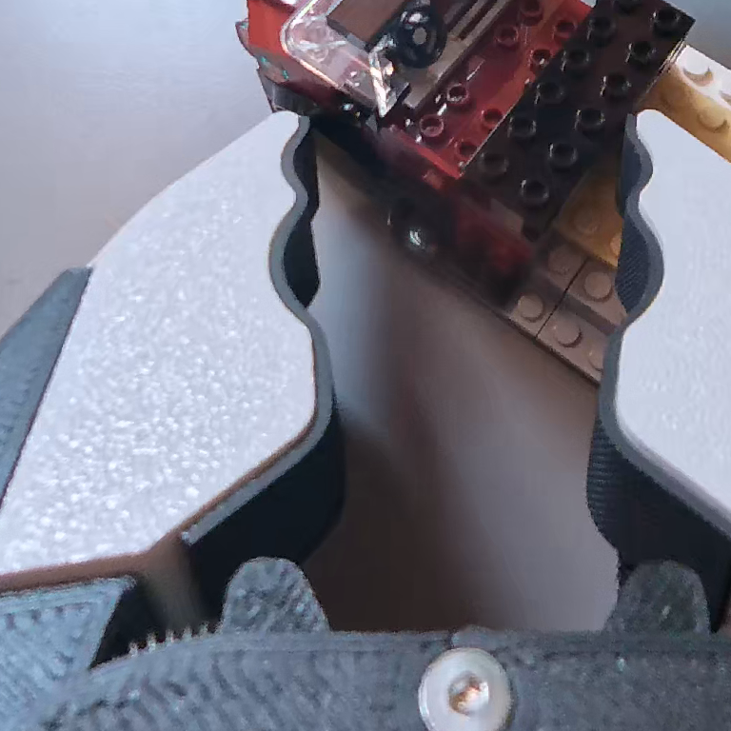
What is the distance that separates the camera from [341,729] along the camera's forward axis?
5.6 centimetres

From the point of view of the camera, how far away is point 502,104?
133 millimetres

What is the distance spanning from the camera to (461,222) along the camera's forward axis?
13.6cm

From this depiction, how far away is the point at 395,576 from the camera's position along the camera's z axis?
15.0cm

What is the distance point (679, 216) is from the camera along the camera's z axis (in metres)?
0.094
